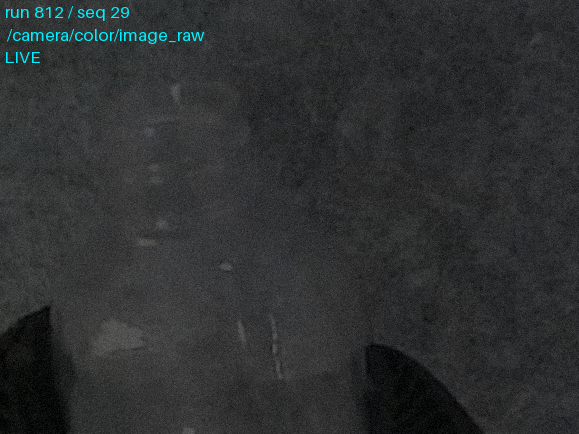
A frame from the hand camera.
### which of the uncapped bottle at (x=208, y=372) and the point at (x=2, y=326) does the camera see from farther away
point at (x=2, y=326)

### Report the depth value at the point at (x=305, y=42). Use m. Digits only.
0.174

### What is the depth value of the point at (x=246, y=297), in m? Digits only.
0.125

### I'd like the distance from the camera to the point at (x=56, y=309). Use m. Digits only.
0.128

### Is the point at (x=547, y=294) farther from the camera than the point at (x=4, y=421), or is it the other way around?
point at (x=547, y=294)

